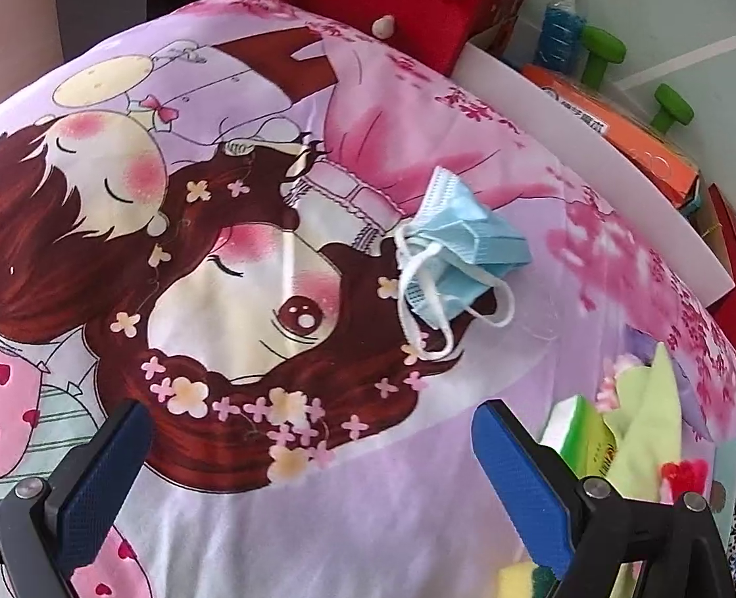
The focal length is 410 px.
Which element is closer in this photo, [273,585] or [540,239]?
[273,585]

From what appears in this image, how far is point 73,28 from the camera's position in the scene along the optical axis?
42.8 centimetres

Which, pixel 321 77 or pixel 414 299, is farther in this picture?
pixel 321 77

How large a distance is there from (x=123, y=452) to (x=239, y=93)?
0.734 feet

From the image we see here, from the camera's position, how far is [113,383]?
0.138 metres

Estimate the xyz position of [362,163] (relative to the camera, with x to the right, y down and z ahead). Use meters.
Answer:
(-0.002, -0.084, 0.241)

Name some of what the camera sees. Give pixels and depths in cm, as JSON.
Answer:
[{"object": "mask", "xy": [456, 252], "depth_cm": 18.0}, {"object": "cartoon sheet", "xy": [245, 562], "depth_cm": 12.3}]

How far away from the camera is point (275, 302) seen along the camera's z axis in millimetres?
178

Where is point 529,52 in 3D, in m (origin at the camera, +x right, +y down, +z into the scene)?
(0.276, -0.389, 0.530)

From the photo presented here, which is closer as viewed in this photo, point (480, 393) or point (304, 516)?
point (304, 516)

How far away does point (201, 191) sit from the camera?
0.189 m

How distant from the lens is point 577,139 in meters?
0.346

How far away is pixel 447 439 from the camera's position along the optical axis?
173 mm

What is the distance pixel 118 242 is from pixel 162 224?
24 millimetres

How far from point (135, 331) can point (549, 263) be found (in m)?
0.249

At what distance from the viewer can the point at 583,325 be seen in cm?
24.0

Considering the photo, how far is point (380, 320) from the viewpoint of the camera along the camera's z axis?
0.631 ft

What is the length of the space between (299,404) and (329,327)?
0.126 ft
